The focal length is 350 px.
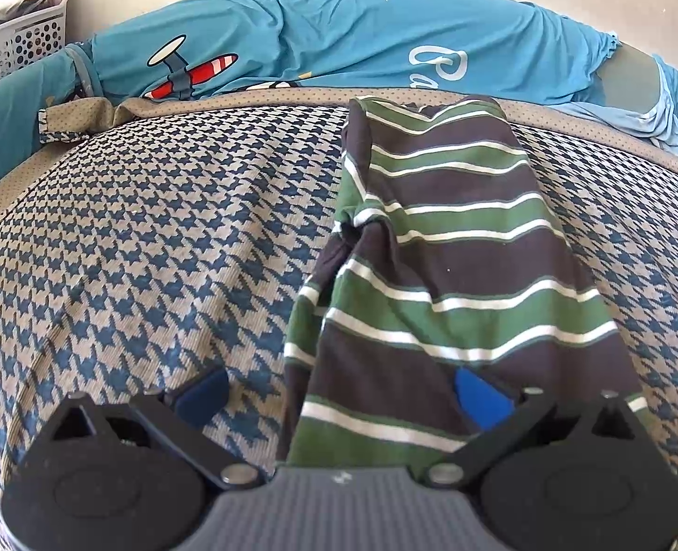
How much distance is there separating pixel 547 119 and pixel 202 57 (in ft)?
1.58

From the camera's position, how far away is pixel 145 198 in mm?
266

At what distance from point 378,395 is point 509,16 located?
0.49 meters

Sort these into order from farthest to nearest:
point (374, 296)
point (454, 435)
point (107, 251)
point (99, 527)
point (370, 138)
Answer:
1. point (370, 138)
2. point (107, 251)
3. point (374, 296)
4. point (454, 435)
5. point (99, 527)

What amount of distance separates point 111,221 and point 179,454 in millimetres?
252

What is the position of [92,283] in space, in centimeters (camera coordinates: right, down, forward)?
(-16.6, 0.4, 19.3)

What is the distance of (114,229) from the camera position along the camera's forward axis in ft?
0.78

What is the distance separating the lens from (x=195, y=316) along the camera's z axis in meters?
0.17

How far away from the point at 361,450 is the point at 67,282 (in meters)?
0.22

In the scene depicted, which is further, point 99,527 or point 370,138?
point 370,138

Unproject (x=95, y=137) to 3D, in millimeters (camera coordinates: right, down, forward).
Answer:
(-361, -209, 396)

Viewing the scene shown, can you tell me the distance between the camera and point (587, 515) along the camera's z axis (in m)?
0.04

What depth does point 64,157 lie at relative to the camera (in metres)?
0.35

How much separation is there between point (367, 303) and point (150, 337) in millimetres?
115

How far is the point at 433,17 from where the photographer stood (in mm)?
351

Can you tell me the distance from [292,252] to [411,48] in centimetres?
34.6

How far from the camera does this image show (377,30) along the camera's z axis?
37.1 cm

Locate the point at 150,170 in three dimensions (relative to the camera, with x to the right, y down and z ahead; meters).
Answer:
(-0.186, -0.105, 0.297)

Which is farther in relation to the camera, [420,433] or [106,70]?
[106,70]

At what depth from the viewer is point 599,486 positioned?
4.5cm

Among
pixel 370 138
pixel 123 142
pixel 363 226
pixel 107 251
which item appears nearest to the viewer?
pixel 363 226

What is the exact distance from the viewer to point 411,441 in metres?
0.12
